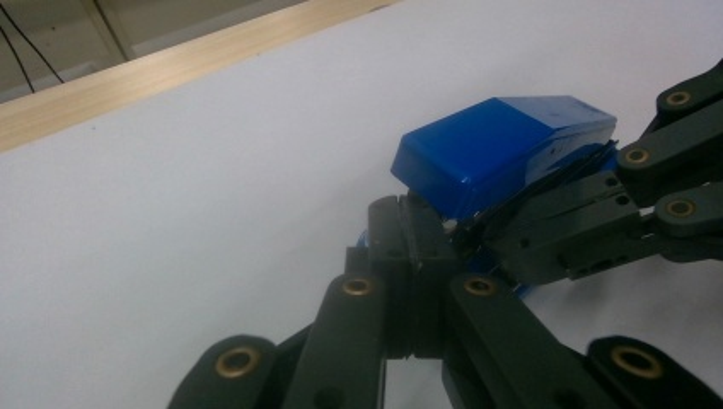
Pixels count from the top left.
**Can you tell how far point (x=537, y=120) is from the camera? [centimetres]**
10.1 cm or so.

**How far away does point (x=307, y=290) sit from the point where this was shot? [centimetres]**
14.0 cm from the camera.

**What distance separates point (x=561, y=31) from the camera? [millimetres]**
Roughly 272 mm.

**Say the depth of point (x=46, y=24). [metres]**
About 0.989 m from the camera.

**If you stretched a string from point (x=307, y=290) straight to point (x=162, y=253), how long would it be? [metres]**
Roughly 0.064 m.

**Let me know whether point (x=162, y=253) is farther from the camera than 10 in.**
No

